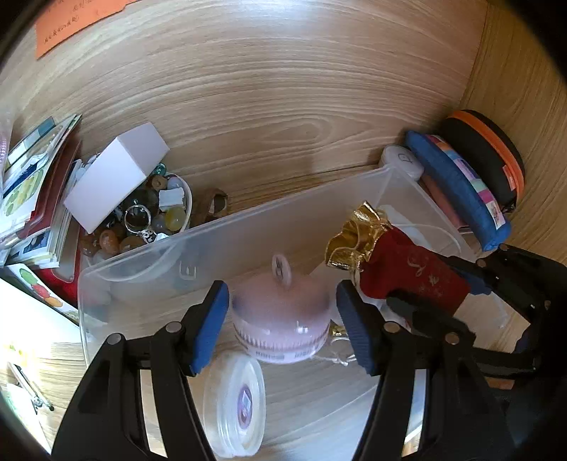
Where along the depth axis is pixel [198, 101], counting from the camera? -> 15.0 cm.
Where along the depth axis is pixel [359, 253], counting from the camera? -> 11.9 cm.
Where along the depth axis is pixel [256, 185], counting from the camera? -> 24.7 cm.
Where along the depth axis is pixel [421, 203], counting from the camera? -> 14.8 cm.
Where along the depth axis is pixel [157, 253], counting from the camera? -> 12.3 cm.
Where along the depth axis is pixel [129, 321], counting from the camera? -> 14.7 cm.
